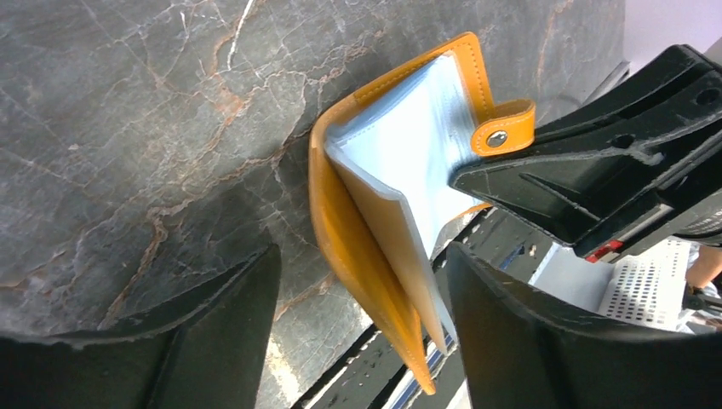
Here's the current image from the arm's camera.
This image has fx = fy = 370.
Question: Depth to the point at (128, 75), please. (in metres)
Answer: 0.11

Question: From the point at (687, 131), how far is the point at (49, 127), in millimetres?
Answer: 227

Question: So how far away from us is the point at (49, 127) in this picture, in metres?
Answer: 0.10

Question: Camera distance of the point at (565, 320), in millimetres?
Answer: 74

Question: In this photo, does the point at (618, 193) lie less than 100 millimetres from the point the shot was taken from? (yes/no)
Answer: no

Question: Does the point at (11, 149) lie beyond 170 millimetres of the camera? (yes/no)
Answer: no

